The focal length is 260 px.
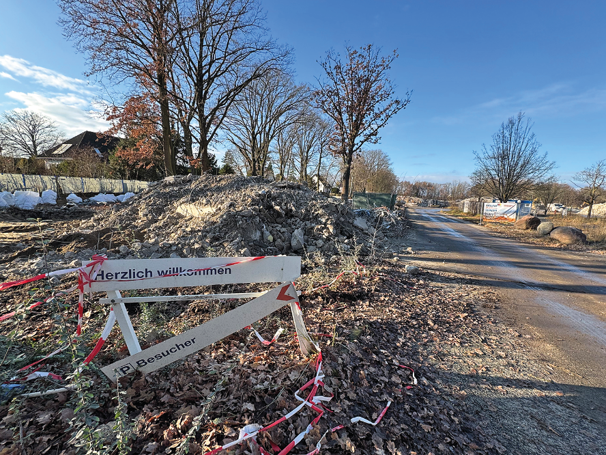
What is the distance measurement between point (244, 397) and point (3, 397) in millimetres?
1914

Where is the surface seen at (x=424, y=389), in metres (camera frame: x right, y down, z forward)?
(1.30, 1.73, 2.80)

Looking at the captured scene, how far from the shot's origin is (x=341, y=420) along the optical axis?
219 centimetres

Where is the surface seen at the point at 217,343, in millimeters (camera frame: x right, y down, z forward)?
(-1022, 1396, 3175)

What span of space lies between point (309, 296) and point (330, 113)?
49.0ft

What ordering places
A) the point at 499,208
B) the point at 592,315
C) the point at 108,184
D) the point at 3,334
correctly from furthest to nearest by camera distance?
the point at 108,184 > the point at 499,208 > the point at 592,315 > the point at 3,334

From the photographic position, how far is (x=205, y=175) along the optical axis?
448 inches

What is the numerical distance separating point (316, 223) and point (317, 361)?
600 cm

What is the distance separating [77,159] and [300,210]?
32.8m

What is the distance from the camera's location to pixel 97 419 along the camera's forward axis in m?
1.78

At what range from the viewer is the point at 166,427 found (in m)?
2.02

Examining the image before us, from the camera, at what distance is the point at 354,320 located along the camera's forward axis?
13.1ft

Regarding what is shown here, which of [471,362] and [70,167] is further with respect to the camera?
[70,167]

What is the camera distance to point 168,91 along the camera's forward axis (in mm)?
14463

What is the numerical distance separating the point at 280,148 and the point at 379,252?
34.3 m

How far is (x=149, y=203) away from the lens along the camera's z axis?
952cm

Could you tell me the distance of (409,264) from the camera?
7.69 m

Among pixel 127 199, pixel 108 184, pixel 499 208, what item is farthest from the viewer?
pixel 108 184

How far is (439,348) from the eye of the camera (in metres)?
3.65

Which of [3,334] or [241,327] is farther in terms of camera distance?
[3,334]

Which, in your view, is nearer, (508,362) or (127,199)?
(508,362)

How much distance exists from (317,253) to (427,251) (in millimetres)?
4939

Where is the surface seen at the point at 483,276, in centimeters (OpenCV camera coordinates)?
(473, 128, 682)
